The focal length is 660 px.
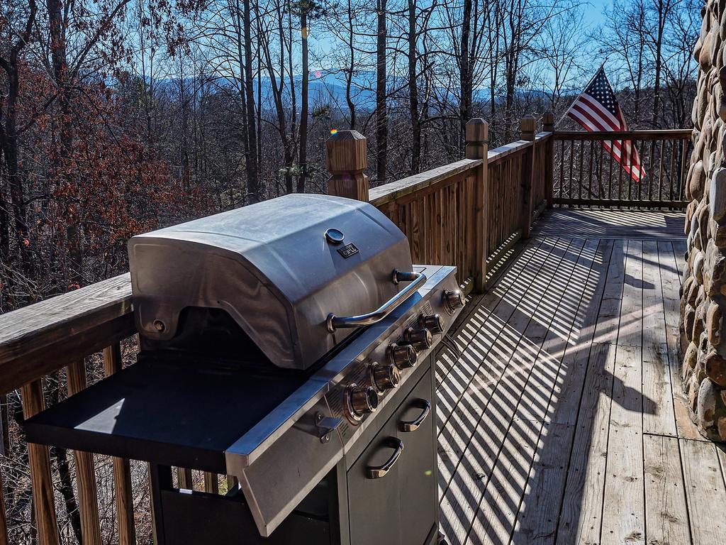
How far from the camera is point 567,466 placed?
2832mm

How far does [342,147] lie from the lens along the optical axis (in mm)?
2588

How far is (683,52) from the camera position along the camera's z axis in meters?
17.0

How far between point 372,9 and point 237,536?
1408 centimetres

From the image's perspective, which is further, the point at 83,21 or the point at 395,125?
the point at 395,125

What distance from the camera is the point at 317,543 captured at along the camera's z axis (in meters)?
1.46

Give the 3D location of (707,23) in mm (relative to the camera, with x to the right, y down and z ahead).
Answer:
(1704, -1230, 3268)

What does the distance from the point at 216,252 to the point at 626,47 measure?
19479 millimetres

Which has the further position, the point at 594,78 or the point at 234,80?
the point at 234,80

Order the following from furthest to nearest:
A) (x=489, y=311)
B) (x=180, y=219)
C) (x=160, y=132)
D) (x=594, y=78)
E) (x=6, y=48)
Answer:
(x=160, y=132)
(x=180, y=219)
(x=6, y=48)
(x=594, y=78)
(x=489, y=311)

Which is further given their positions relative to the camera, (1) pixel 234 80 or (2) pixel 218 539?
(1) pixel 234 80

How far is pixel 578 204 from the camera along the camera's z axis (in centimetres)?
899

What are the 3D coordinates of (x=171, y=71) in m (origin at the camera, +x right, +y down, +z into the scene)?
(-4.79, -5.04, 16.56)

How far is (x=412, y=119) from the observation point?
46.9 ft

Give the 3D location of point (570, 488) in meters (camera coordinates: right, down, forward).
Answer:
(0.84, 0.87, 2.67)

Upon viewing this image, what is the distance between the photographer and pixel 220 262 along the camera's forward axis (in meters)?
1.33

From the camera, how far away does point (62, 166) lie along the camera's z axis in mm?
11898

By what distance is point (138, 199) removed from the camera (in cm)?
1362

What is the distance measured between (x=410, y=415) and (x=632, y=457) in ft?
4.93

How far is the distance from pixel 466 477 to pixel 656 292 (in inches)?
125

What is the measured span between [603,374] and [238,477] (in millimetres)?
3125

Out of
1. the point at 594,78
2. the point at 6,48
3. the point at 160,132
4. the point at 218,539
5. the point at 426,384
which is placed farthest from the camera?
the point at 160,132

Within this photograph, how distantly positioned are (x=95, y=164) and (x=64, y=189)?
2.73 ft
